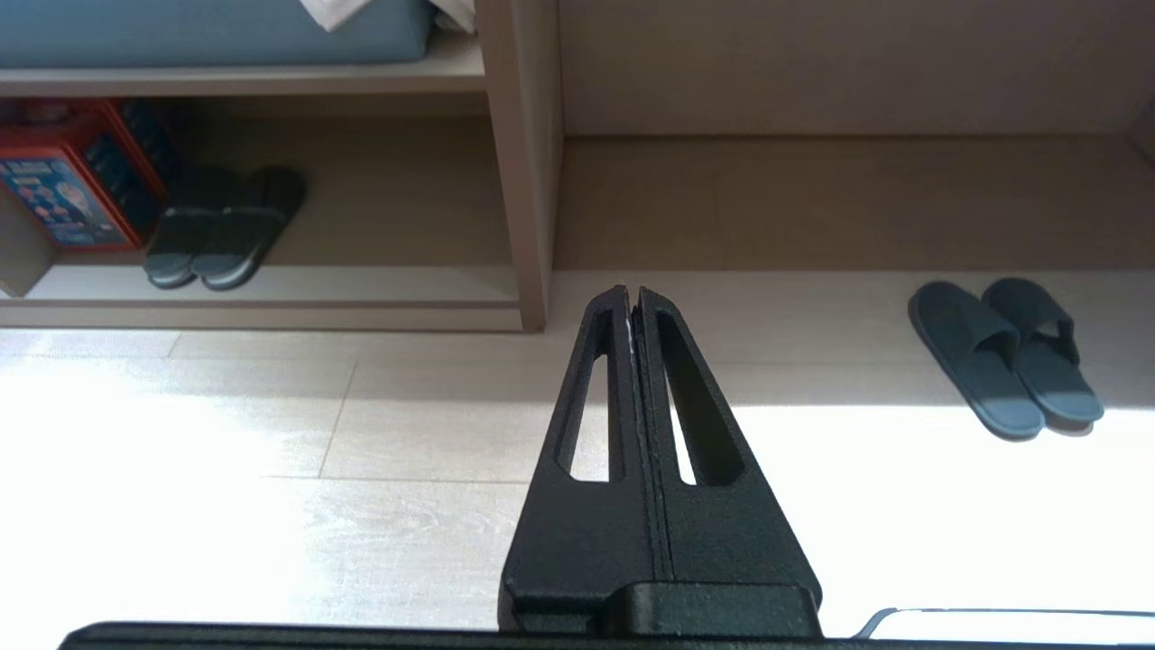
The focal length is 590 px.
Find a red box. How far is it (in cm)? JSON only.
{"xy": [69, 174], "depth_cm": 85.6}
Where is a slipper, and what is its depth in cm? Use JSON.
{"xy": [968, 337], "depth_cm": 84.6}
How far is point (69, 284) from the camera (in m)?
0.927
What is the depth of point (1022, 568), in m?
0.697
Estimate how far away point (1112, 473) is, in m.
0.765
